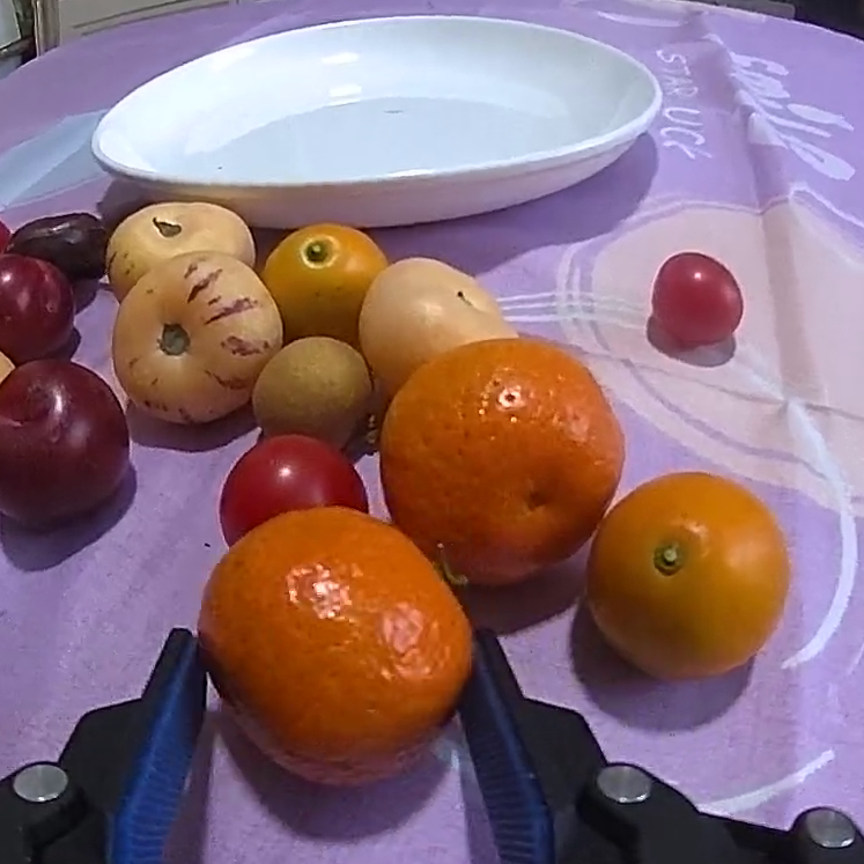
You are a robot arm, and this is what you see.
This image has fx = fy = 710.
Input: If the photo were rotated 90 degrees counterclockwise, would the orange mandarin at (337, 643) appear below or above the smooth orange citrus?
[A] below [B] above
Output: [A]
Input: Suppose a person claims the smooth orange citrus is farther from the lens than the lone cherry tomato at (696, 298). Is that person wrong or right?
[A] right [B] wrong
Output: [B]
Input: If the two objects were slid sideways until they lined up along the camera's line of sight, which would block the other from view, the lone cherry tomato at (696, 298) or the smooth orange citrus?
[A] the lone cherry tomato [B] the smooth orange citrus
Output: [B]
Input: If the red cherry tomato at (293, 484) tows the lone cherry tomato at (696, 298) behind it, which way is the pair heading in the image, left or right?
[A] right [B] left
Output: [B]
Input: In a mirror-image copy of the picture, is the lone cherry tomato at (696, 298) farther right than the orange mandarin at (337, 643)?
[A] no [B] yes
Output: [A]
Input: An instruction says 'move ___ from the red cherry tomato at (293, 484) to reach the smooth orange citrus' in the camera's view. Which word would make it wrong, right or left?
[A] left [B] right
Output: [A]
